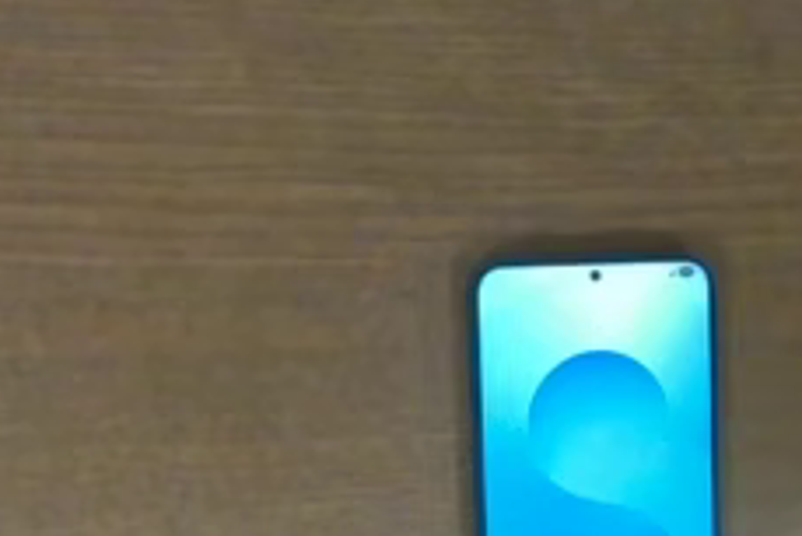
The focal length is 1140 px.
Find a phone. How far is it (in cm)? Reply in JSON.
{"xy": [597, 331], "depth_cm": 34.2}
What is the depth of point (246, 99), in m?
0.324
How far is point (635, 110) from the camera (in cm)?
35.0
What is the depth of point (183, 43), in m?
0.319
